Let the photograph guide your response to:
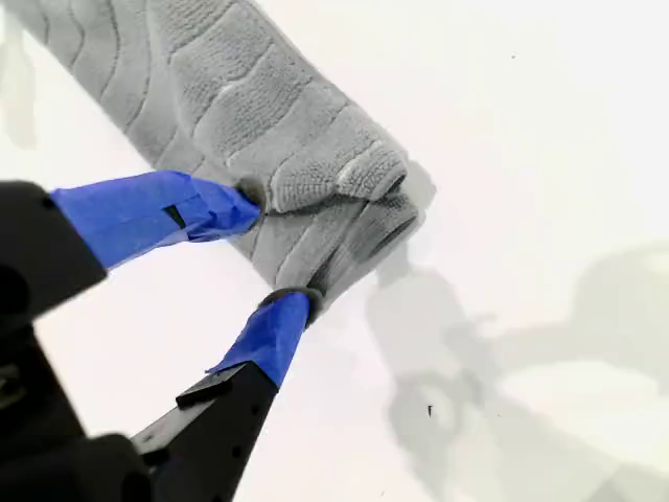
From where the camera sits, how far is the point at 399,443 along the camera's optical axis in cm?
22.3

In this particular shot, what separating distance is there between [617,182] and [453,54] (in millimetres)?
77

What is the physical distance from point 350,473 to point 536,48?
20.7 cm

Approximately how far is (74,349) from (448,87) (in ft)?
0.946

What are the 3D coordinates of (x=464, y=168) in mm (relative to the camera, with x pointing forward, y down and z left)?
(194, -33, -52)

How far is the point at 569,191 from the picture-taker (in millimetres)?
176

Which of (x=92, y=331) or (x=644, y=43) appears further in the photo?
(x=92, y=331)

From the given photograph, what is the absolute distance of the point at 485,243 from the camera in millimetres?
192

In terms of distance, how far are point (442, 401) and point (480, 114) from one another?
4.84 inches

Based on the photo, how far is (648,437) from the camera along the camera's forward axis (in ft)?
0.582

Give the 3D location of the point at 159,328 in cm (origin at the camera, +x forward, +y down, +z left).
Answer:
(27.6, 4.6, 10.4)

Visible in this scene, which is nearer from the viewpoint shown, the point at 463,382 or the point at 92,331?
the point at 463,382

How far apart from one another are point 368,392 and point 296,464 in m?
0.065

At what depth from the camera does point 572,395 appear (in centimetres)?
18.6

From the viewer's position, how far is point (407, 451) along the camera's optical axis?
22.2 centimetres

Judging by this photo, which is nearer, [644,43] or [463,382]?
[644,43]

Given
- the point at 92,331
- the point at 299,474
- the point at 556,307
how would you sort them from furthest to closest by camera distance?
the point at 92,331 > the point at 299,474 > the point at 556,307

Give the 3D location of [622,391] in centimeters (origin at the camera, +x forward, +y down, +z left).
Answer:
(17.8, 5.3, -10.7)

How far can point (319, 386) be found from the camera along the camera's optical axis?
237mm

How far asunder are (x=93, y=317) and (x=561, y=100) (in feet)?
0.945

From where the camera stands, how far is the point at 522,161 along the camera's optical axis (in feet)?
0.604

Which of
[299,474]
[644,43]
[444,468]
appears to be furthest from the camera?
[299,474]

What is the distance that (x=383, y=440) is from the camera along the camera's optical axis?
22.7cm
